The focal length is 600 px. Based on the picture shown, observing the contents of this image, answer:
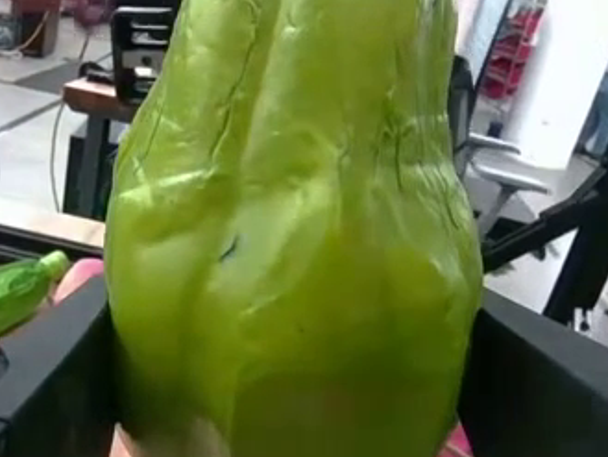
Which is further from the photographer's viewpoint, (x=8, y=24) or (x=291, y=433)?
(x=8, y=24)

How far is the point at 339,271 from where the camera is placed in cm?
8.2

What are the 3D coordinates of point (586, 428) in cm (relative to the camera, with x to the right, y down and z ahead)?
(3.1, 2.2, 7.2)

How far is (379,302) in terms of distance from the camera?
85mm

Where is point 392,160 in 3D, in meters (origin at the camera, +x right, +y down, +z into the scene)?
(0.013, -0.010, 0.090)

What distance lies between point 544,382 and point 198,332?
4.5 centimetres

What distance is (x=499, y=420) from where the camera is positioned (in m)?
0.089

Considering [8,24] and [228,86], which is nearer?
[228,86]

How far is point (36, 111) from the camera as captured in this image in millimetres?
3995

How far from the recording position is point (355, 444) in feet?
0.293

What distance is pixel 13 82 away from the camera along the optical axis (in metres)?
4.577

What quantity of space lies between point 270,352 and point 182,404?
0.018 metres

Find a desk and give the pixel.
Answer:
[108,97]

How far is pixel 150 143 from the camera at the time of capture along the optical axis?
9.6 centimetres

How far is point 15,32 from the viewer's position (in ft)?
17.509

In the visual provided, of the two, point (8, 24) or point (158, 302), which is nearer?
point (158, 302)

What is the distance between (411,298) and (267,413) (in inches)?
1.02

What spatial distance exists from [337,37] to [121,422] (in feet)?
0.227
